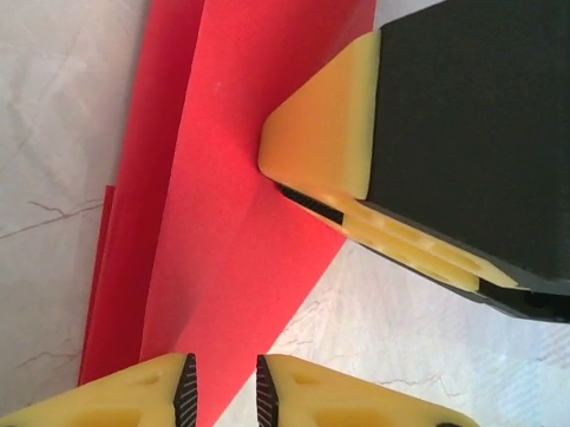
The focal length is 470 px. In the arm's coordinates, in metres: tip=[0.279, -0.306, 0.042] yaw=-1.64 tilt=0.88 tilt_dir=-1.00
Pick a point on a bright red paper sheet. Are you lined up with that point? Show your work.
Bright red paper sheet: at (211, 260)
Spot straight below the gripper: (160, 354)
Gap right in the picture ≈ 0.015 m
Gap up in the picture ≈ 0.021 m
Picture right, in the arm's axes = (cos(yaw), sin(yaw)) = (cos(-1.64), sin(-1.64)) = (-0.069, -0.998)
Picture up, in the arm's axes = (-sin(yaw), cos(yaw)) = (0.998, -0.069)
Move = gap right · picture right + gap up · picture up = 0.015 · (-0.069, -0.998) + 0.021 · (0.998, -0.069) = (0.020, -0.016) m
New position = tip + move = (0.279, -0.306) + (0.020, -0.016) = (0.299, -0.322) m
Length of the move = √(0.020² + (-0.016)²) = 0.026 m
Lined up (within 0.02 m)? 0.026 ≥ 0.02, so no
